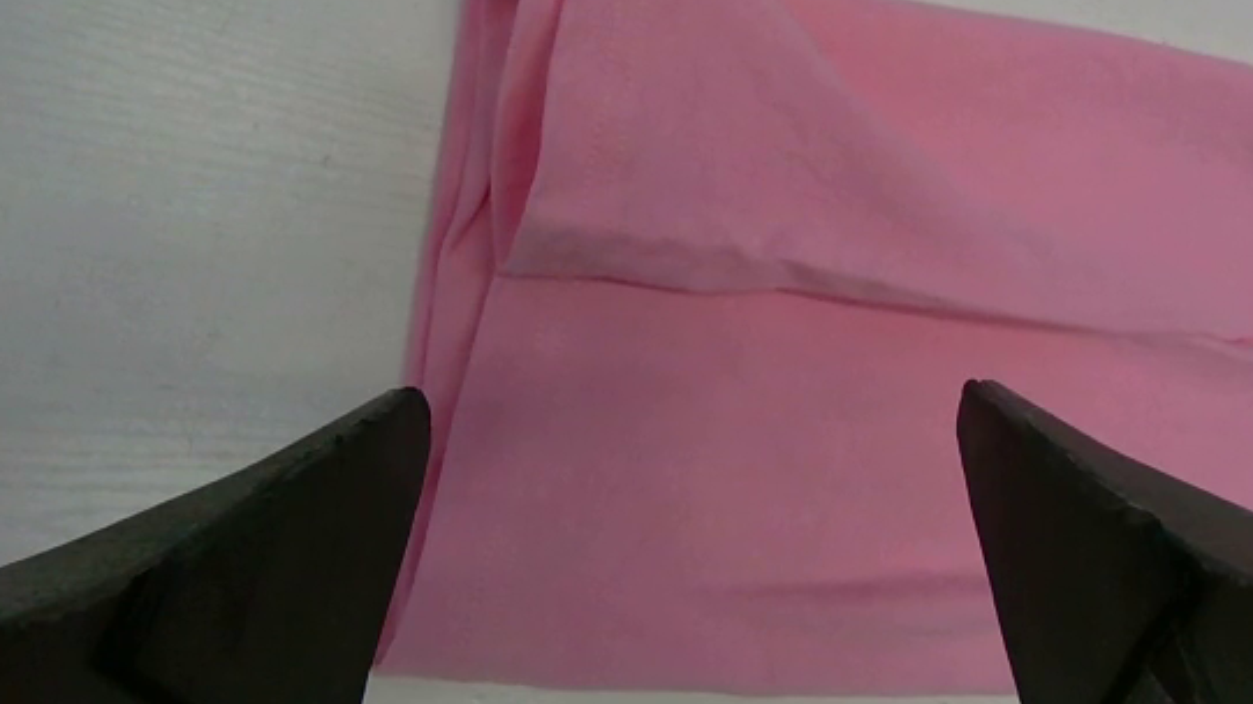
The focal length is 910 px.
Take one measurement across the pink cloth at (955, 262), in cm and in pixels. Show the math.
Real size ≈ 20.7 cm
Opposite edges: (921, 691), (975, 14)
Size in pixels = sqrt((975 - 921)^2 + (691 - 14)^2) = 679 px
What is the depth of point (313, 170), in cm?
21.3
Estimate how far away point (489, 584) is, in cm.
22.6
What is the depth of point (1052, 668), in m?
0.109
